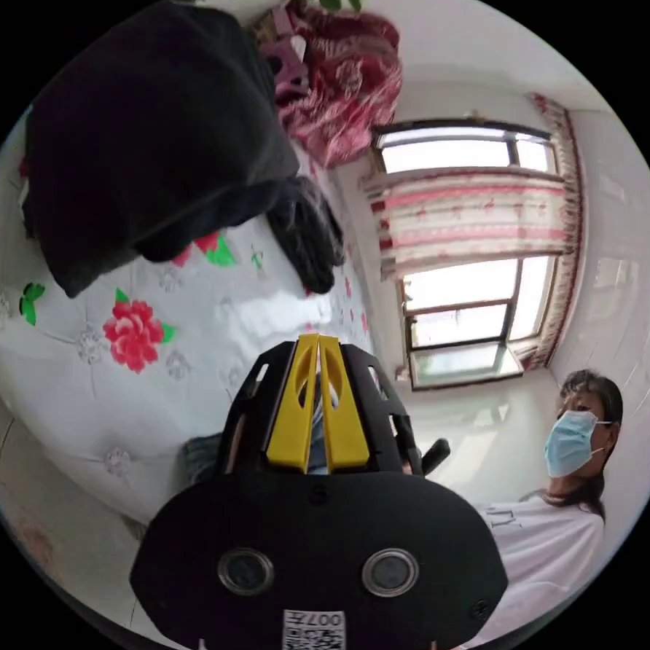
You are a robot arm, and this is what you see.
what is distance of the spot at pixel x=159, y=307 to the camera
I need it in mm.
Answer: Depth: 249 mm.
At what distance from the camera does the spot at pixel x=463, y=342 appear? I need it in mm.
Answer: Depth: 2793 mm.
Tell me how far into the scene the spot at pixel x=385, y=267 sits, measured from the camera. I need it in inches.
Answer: 84.6 in from the camera.
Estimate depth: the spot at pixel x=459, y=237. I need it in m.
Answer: It's 1.764 m away.
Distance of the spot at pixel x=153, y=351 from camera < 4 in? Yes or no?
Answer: No.
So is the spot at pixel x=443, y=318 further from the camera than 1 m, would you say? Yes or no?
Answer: Yes.
